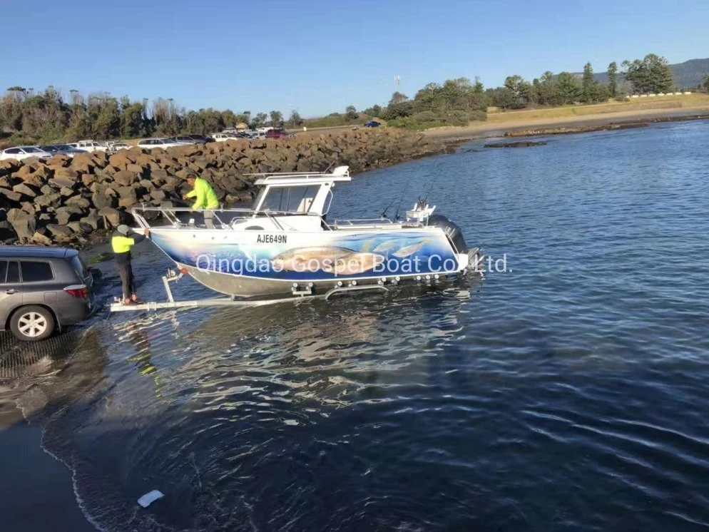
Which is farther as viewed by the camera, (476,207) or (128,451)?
(476,207)

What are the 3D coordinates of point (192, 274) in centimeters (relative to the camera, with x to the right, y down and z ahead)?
(-397, 20, 1325)

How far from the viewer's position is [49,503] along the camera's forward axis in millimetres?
6148

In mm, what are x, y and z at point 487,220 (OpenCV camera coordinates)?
(5606, -1909, 22734)

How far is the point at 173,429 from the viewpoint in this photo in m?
7.84

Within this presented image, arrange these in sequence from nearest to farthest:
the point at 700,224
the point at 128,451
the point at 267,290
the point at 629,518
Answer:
the point at 629,518 < the point at 128,451 < the point at 267,290 < the point at 700,224

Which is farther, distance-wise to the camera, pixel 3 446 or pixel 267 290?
pixel 267 290

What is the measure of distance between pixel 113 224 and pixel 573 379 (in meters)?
21.0

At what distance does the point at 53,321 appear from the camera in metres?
11.4

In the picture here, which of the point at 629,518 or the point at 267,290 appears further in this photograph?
the point at 267,290

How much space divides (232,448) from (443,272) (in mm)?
8104

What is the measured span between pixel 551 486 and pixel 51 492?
583 centimetres

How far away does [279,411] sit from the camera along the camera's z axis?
823cm

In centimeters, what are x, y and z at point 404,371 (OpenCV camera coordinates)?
(87, 183, 930)

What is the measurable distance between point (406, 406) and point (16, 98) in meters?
83.4

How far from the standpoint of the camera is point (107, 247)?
21.2 m

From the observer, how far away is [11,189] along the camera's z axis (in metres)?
23.5

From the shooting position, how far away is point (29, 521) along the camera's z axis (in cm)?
584

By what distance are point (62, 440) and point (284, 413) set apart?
3103mm

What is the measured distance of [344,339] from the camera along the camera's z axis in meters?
11.0

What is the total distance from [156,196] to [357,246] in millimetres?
17080

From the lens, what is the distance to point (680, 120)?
259 ft

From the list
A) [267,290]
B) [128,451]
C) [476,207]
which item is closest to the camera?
[128,451]
